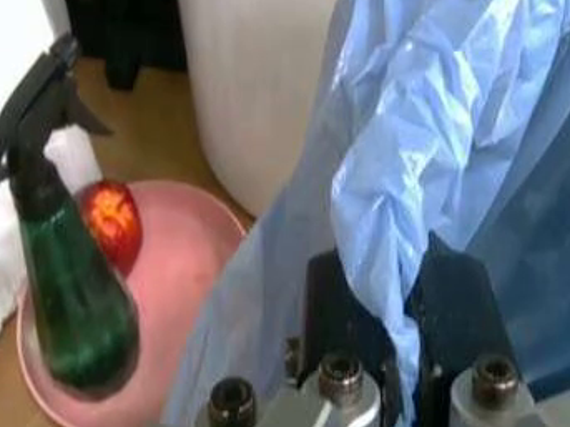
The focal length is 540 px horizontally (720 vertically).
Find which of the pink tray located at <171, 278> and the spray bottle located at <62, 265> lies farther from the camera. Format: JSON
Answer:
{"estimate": "pink tray"}
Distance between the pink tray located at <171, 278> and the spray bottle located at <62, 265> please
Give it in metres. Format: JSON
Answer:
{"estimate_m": 0.142}
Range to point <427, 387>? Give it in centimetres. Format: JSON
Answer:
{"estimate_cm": 9.5}
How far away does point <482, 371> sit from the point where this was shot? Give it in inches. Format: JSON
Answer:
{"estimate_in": 3.4}
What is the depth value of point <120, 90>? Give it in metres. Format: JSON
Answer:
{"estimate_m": 0.678}
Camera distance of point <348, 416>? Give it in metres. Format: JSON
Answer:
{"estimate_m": 0.088}
